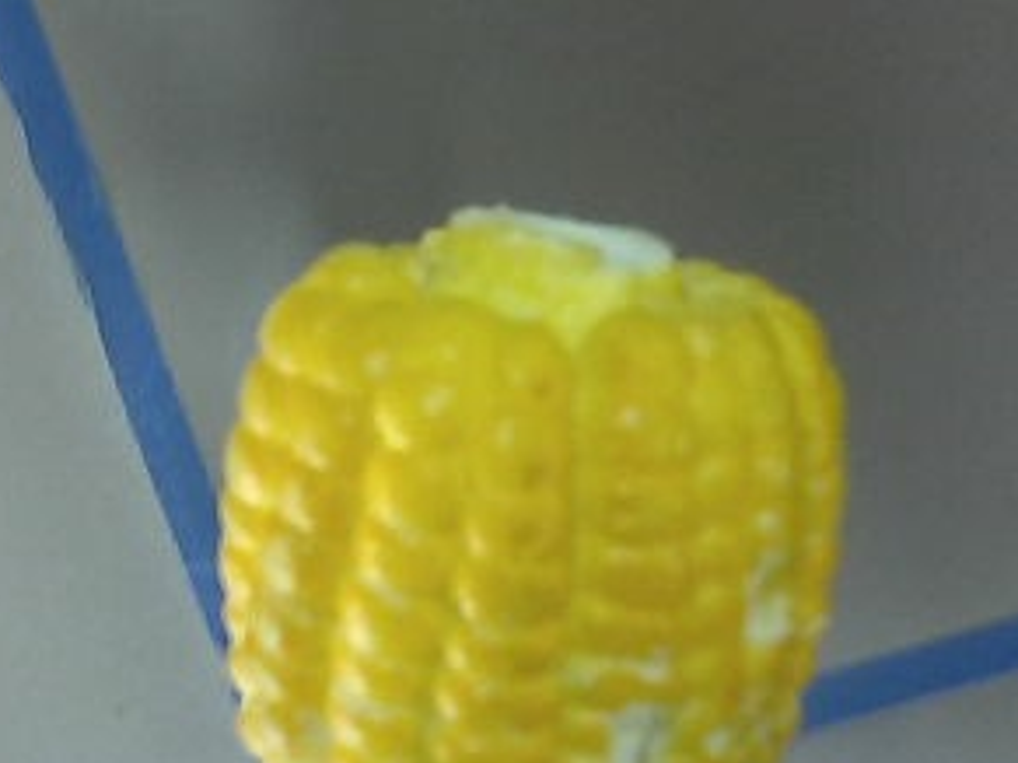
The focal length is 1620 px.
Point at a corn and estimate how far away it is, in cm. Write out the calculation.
Pixel: (536, 470)
Edges: (231, 653), (801, 679)
Size in the image = sqrt((801 - 231)^2 + (679 - 653)^2) = 571 px
Real size: about 4.9 cm
Depth = focal length * real size / size in the image = 1620 * 4.9 / 571 = 13.9 cm
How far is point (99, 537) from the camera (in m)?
0.240
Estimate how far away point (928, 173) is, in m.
0.225
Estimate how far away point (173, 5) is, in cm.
22.2
